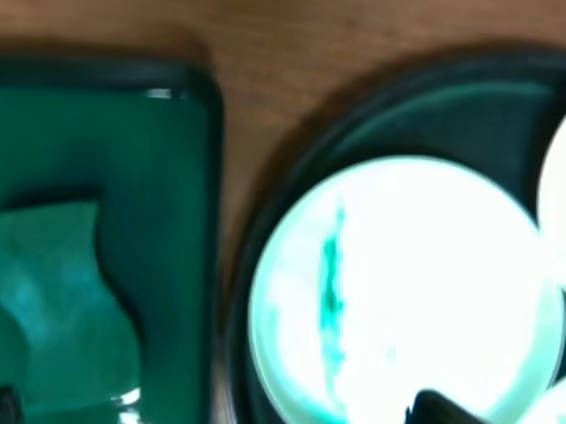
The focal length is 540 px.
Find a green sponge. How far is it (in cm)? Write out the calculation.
Location: (40, 268)
Edge pixels: (31, 208), (89, 405)
Size in the image = sqrt((89 - 31)^2 + (405 - 208)^2) = 205 px
Actual size ≈ 11.7 cm
Distance = focal length * actual size / size in the image = 540 * 11.7 / 205 = 30.8 cm
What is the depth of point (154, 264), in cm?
33.5
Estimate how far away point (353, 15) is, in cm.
34.4
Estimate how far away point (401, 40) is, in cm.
34.4
